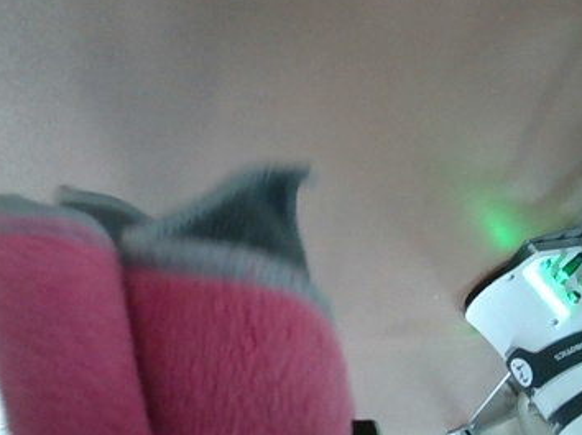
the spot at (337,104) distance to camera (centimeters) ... 48.5
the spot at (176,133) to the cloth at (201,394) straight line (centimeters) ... 35.7
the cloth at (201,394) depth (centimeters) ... 10.5
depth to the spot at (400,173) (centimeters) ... 58.5
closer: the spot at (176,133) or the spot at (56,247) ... spot at (56,247)
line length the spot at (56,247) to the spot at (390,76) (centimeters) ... 41.4
